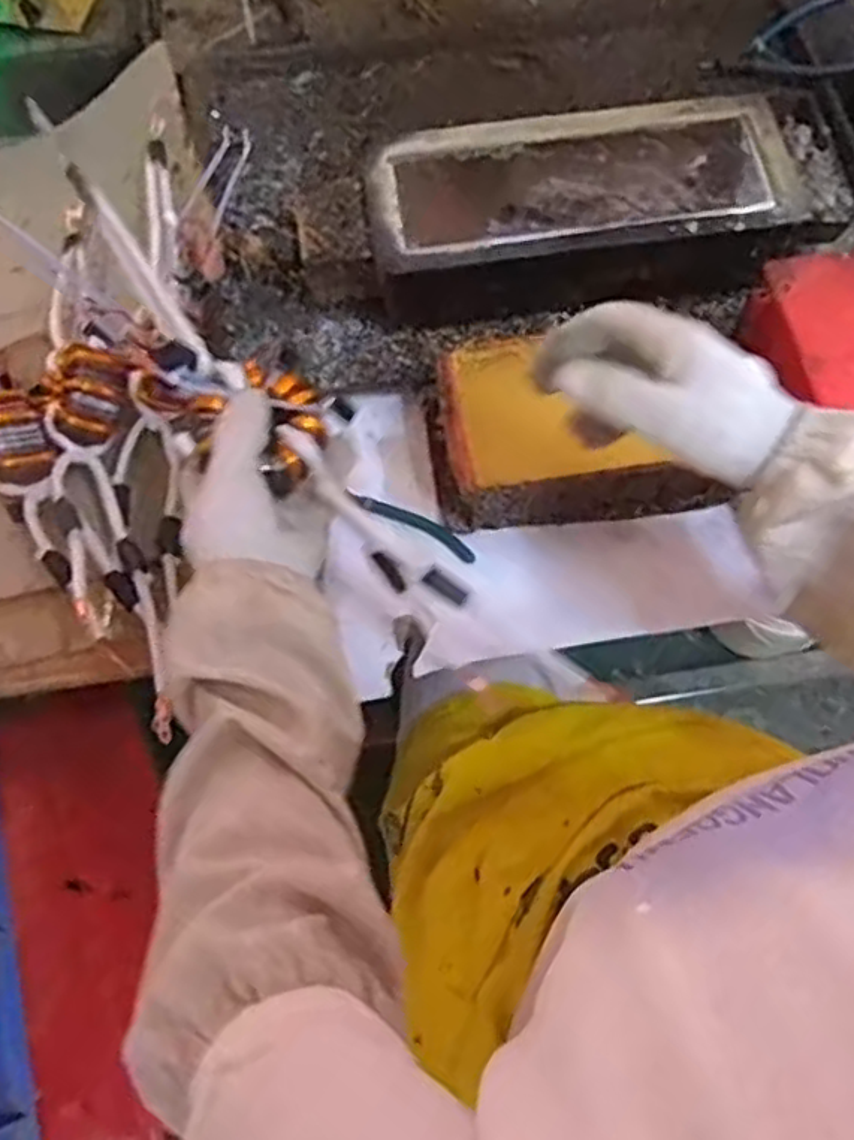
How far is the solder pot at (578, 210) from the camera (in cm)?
73.7
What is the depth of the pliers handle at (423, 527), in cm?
66.3
